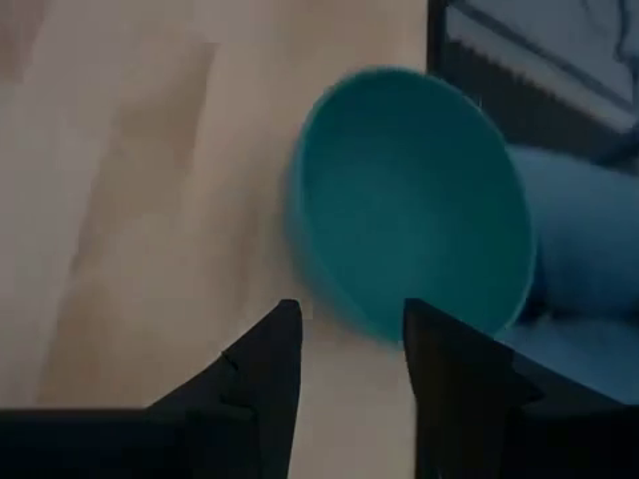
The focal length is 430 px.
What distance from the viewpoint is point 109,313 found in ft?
0.674

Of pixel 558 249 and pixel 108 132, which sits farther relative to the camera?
pixel 558 249

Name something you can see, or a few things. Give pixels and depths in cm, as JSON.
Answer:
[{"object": "teal bowl", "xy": [413, 200], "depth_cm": 29.3}]

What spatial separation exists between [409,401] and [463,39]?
1.718 m

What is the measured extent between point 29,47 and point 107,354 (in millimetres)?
159

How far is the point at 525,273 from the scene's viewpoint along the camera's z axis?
246 mm

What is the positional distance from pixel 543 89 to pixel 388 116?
192.0 cm

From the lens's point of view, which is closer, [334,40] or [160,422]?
[160,422]

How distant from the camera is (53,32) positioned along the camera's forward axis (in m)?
0.222

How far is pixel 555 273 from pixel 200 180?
0.425 metres

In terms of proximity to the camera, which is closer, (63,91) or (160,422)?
(160,422)

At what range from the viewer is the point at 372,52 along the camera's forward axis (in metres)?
0.333

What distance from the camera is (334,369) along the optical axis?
0.842ft

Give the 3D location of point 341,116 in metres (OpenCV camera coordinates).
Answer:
(0.013, -0.071, 0.250)

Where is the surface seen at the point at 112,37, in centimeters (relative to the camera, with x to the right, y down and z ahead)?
(-11.5, -11.2, 23.7)

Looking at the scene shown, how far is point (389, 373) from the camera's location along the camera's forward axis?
0.900 ft

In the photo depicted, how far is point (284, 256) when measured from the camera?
0.842ft

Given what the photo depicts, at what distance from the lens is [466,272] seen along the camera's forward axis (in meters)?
0.272
